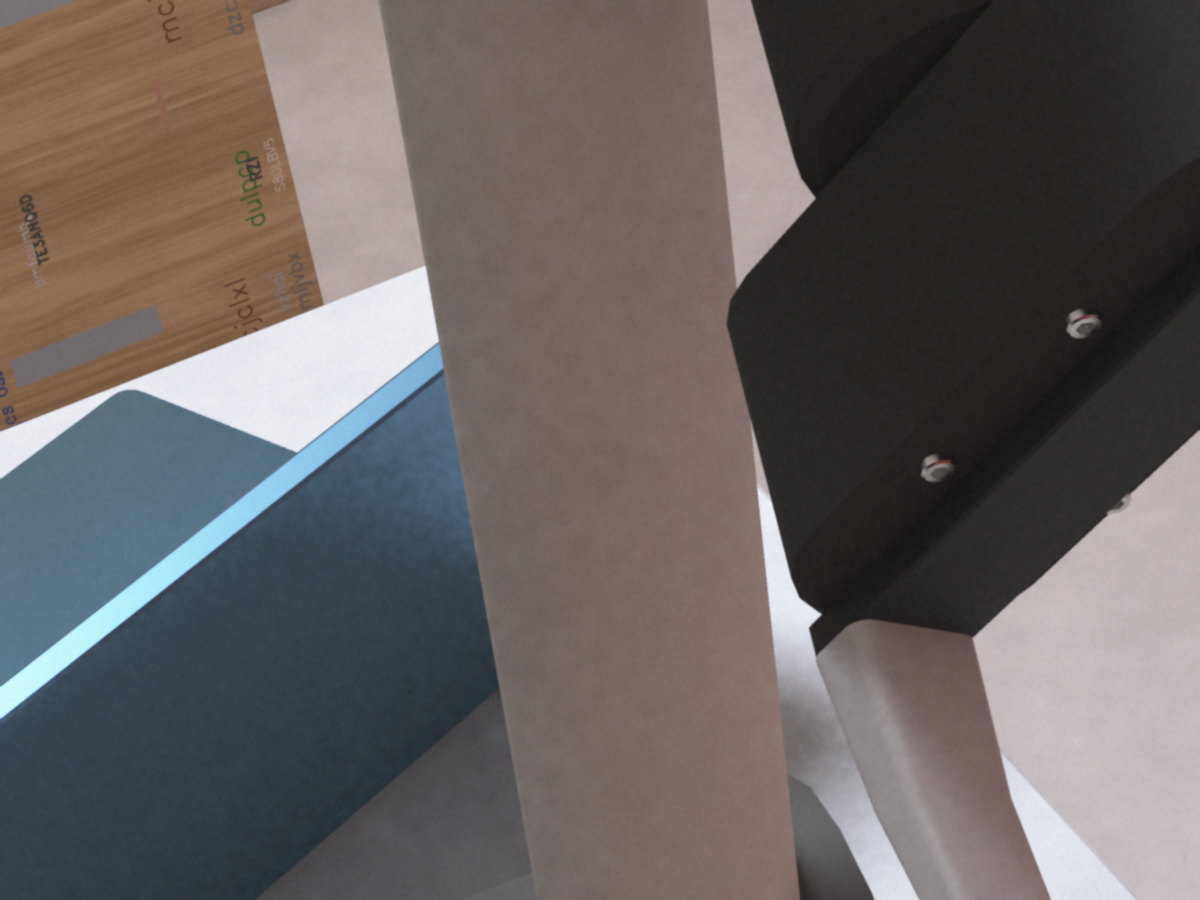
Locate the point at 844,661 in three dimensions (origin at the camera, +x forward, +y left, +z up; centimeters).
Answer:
(57.2, -3.4, -3.0)

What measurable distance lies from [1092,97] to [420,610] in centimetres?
58.4

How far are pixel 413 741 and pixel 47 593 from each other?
14.9cm

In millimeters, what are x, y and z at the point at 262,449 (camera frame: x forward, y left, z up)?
(1284, 106, 0)

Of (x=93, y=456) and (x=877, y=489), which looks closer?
(x=877, y=489)

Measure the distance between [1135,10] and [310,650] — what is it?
552 millimetres

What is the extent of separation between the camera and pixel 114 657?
0.95 m

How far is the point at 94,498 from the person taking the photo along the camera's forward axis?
50.30 inches

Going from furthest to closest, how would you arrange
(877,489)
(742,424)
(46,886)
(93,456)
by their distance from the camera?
(93,456)
(46,886)
(742,424)
(877,489)

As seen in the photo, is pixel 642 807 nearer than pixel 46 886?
Yes

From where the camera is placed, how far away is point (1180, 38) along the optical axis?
0.52 m

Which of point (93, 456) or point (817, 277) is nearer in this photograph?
point (817, 277)

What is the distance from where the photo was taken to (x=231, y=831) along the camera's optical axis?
108.1cm

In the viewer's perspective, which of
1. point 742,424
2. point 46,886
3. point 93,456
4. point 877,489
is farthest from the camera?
point 93,456

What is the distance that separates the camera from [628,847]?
799mm

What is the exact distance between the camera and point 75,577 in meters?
1.25

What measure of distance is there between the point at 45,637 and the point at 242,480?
0.09 metres

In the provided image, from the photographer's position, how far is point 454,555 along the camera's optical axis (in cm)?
108.9

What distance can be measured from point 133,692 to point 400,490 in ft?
0.32

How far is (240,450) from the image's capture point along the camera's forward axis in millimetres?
1286

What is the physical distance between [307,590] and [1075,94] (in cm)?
51.4

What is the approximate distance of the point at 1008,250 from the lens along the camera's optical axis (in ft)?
1.76

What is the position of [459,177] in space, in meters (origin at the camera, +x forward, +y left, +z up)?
(0.681, 0.024, 0.046)
